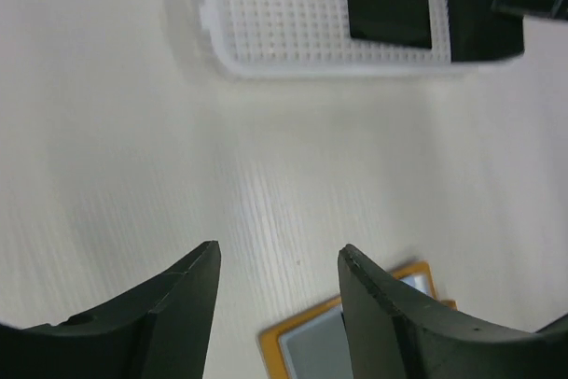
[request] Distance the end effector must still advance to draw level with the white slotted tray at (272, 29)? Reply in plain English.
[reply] Only counting the approach direction, the white slotted tray at (272, 29) is forward of the fingertip plane by 0.188m.
